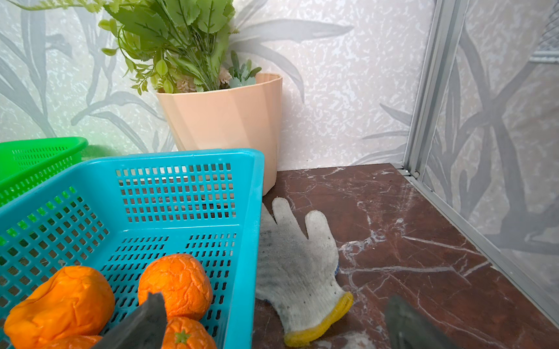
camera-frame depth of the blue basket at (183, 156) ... 285 millimeters.
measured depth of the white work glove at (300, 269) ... 257 millimeters.
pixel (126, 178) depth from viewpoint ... 295 millimeters.
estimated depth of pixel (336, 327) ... 206 millimeters.
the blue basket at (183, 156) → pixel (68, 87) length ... 379 millimeters.
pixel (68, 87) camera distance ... 443 millimeters.
